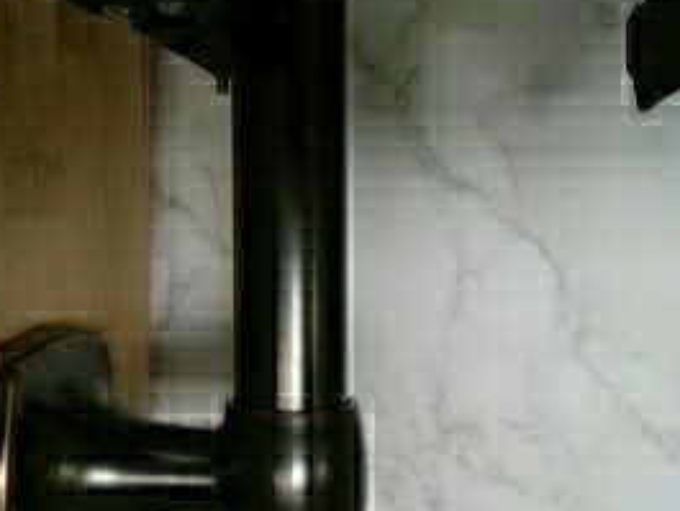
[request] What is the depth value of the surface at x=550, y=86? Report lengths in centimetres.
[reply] 22.3 centimetres
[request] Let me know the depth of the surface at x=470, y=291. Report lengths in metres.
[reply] 0.227 metres
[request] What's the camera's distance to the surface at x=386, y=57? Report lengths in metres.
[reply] 0.227 metres
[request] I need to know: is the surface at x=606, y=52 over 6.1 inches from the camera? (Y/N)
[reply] Y
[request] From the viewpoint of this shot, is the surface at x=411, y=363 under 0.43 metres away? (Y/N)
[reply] Y
